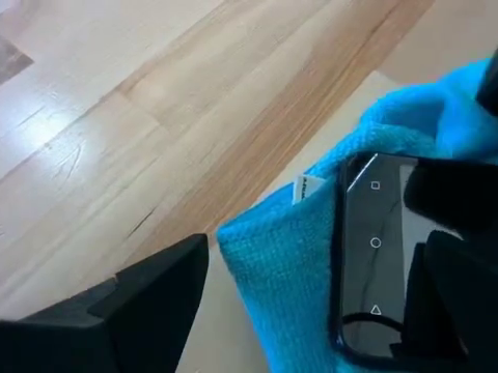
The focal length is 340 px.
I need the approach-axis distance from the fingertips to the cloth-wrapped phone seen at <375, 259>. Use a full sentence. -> Looking down the gripper's axis, the fingertips are behind the cloth-wrapped phone seen at <375, 259> by 0.5 centimetres.
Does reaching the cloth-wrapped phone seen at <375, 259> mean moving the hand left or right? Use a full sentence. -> The cloth-wrapped phone seen at <375, 259> lies to the gripper's right.
